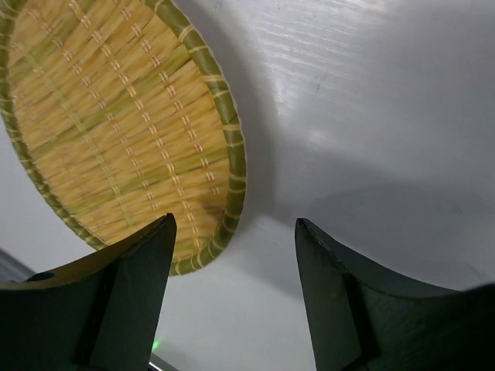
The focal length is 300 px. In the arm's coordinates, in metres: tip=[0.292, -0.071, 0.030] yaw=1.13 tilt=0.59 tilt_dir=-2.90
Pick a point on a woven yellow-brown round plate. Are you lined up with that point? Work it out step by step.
Woven yellow-brown round plate: pixel (119, 114)
Going straight down, the gripper lands at: (234, 222)
Offset right in the image ≈ -0.079 m
Offset up in the image ≈ 0.045 m
Image right, in the arm's axes = (cos(yaw), sin(yaw)) = (cos(1.13), sin(1.13)) = (0.427, 0.904)
Image up, in the arm's axes = (-sin(yaw), cos(yaw)) = (-0.904, 0.427)
Move = offset right × image right + offset up × image up = -0.079 × (0.427, 0.904) + 0.045 × (-0.904, 0.427) = (-0.074, -0.052) m
Goal = tip + move = (0.292, -0.071) + (-0.074, -0.052) = (0.218, -0.123) m
Distance to move = √((-0.074)² + (-0.052)²) = 0.090 m
Lined up (within 0.02 m)? 0.090 ≥ 0.02, so no
